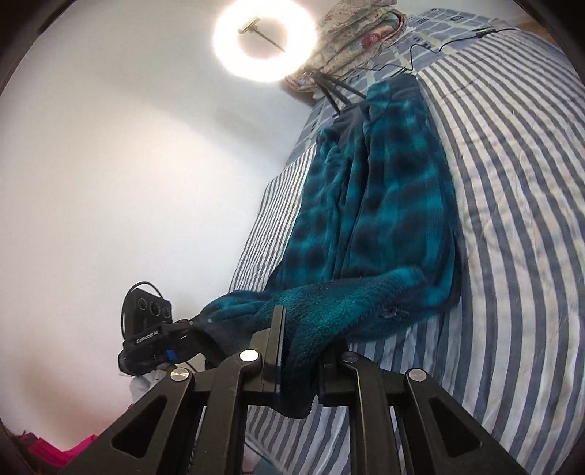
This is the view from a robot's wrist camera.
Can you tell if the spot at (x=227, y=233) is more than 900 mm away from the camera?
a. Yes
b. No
b
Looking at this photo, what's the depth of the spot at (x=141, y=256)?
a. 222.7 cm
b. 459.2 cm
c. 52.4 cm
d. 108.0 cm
c
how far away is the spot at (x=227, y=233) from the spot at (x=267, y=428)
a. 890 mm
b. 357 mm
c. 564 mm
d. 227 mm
c
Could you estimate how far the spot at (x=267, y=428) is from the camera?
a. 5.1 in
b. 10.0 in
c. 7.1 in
b
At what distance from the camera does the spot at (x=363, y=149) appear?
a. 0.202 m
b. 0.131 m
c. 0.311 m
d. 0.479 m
c
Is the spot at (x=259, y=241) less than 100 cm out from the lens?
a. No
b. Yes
b
